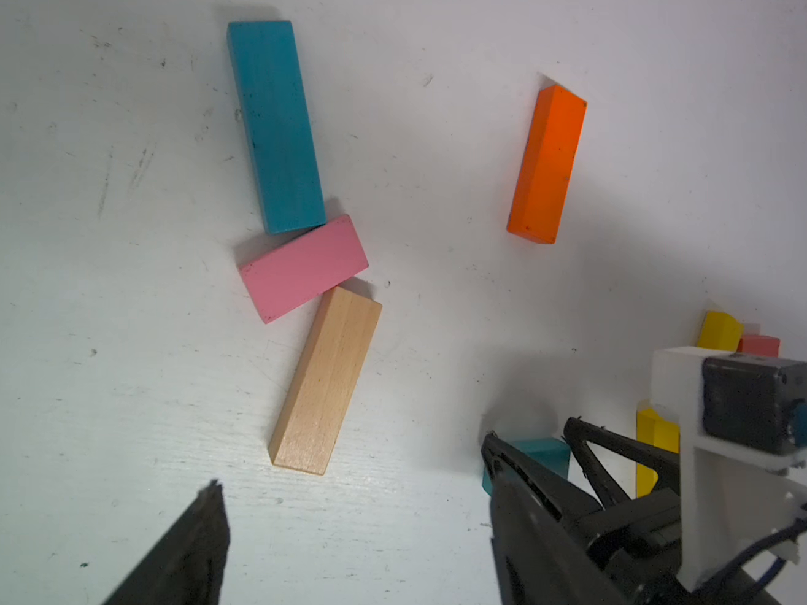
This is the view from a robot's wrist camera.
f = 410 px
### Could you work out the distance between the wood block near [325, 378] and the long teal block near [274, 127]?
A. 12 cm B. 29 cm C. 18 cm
A

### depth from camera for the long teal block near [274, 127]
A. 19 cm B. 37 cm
A

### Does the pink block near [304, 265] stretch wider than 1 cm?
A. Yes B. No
A

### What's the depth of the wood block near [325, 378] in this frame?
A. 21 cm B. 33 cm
A

